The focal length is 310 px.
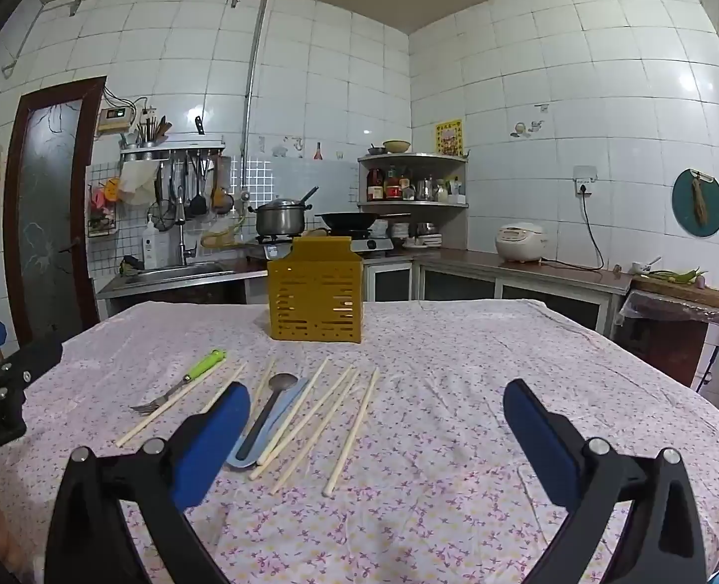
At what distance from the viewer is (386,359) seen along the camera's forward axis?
16.89 inches

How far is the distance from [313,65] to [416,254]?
149.1cm

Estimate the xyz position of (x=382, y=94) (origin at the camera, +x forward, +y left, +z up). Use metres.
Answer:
(2.035, -0.161, 1.545)

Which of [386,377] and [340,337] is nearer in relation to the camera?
[386,377]

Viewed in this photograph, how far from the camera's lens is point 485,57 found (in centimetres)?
156.0

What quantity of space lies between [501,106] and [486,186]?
1.908 feet

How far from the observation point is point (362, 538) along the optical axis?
152 millimetres

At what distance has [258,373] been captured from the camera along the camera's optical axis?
1.261 feet

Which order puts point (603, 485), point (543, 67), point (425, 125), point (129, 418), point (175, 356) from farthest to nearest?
point (425, 125) → point (543, 67) → point (175, 356) → point (129, 418) → point (603, 485)

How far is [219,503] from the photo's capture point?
0.559ft

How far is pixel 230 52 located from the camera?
1.334 m

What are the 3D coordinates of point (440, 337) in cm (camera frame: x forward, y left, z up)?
(50.9, -13.8, -7.7)

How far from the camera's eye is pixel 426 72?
79.28 inches

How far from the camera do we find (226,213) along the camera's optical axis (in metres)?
1.578

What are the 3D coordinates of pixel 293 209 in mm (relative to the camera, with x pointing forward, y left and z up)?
(1408, 316, 394)

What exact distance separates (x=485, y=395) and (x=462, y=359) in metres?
0.099

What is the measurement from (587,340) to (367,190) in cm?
186.1

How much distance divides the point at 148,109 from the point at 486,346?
186.3 cm

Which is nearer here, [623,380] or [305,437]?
[305,437]

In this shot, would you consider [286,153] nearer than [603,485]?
No

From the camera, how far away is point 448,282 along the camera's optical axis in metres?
1.540

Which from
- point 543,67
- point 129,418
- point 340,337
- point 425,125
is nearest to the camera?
point 129,418

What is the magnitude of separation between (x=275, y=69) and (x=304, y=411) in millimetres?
2033
